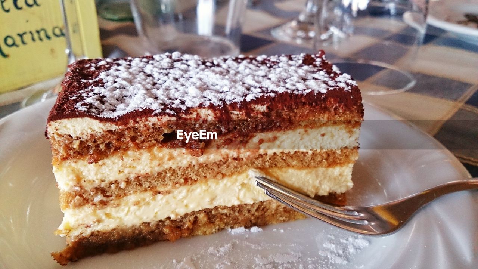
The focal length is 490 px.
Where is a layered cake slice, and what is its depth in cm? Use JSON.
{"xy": [194, 144], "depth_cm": 14.9}
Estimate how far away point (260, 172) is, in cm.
16.2
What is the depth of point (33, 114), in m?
0.180
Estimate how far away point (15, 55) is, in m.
0.203
